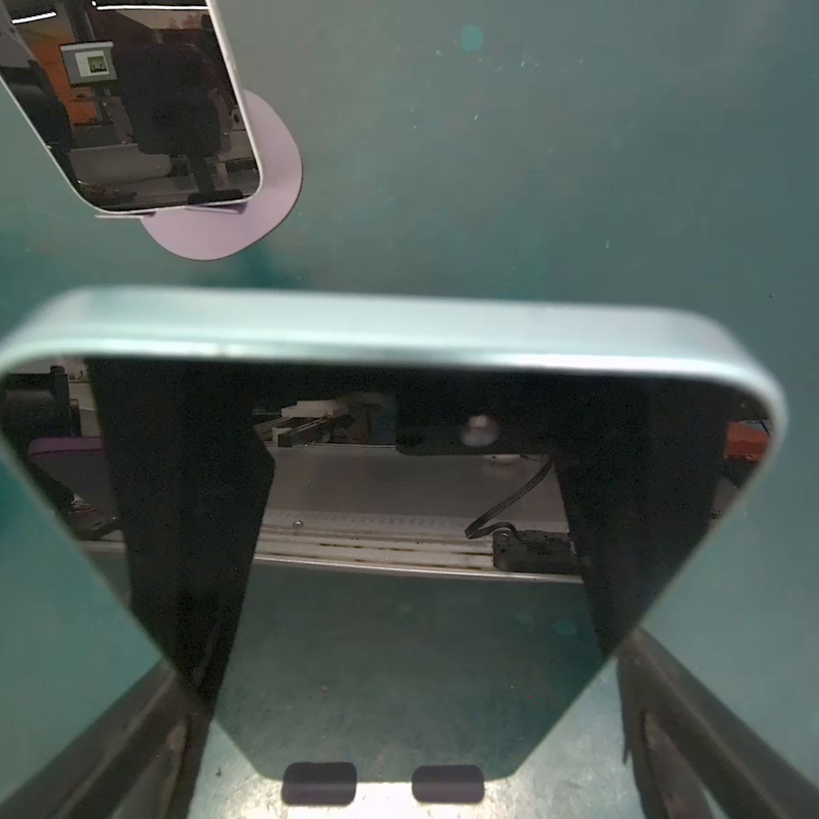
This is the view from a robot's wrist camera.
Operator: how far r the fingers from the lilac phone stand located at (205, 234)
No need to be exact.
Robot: 20 centimetres
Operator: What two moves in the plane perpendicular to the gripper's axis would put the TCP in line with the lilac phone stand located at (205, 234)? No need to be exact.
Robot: 10 centimetres to the left and 5 centimetres up
